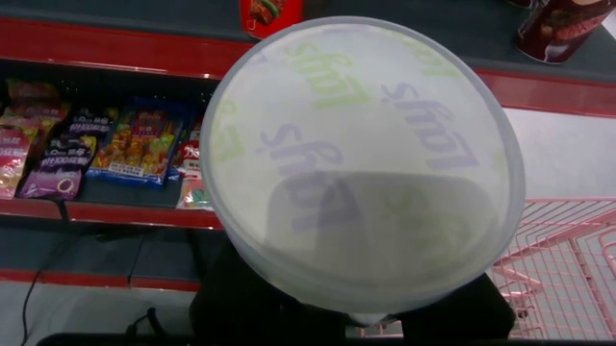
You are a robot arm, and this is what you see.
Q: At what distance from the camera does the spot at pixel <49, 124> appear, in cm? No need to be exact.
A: 73 centimeters.
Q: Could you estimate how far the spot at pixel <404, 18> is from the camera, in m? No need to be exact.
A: 0.39 meters.
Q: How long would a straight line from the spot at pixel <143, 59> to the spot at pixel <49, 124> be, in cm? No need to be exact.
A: 59 centimeters.
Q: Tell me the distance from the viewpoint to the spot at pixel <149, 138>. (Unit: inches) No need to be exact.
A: 29 inches.
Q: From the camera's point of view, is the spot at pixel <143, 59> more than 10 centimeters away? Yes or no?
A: Yes.
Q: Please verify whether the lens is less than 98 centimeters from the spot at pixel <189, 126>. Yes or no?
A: Yes.
